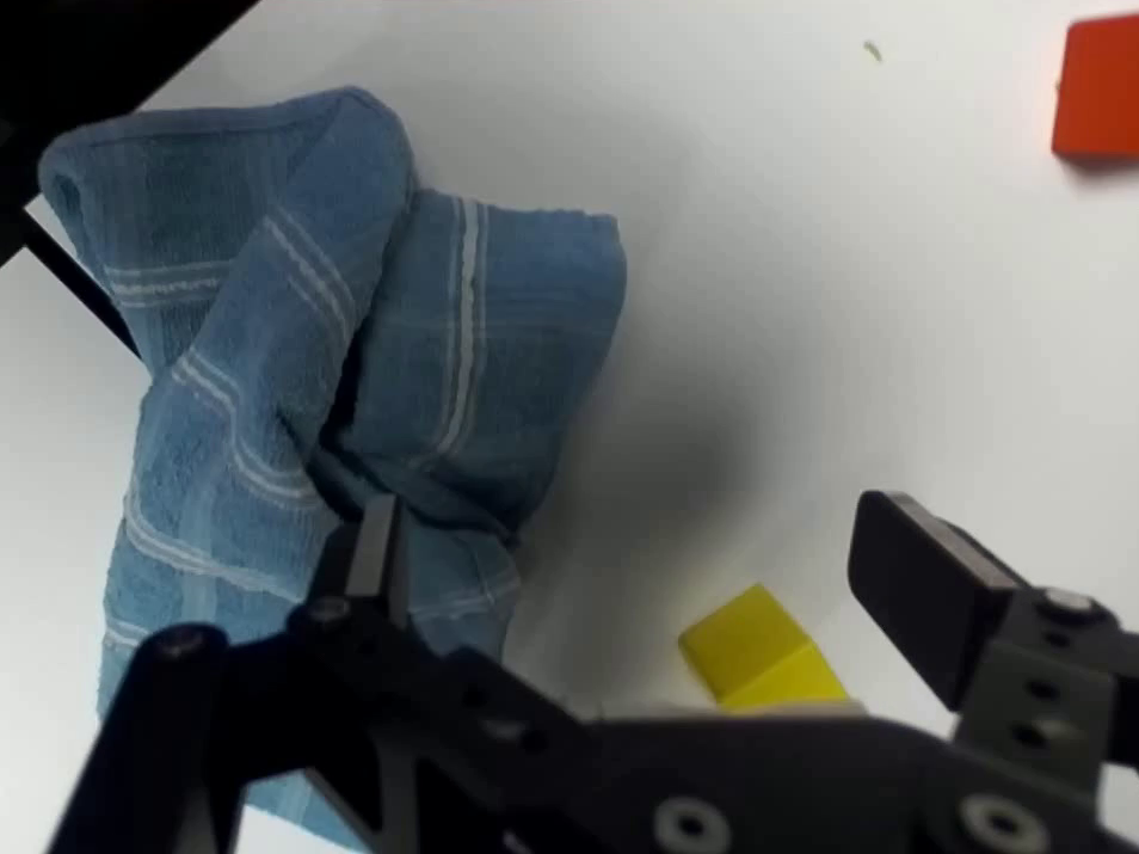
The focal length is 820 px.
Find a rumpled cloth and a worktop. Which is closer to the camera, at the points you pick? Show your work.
Rumpled cloth: pixel (250, 405), depth ~ 24.5 cm
Worktop: pixel (861, 327), depth ~ 35.9 cm
Comparison: 24.5 < 35.9
Closer: rumpled cloth
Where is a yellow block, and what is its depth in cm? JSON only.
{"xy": [753, 650], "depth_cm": 36.1}
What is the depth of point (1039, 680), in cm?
9.3
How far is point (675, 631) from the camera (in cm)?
39.9
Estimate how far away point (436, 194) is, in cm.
30.5
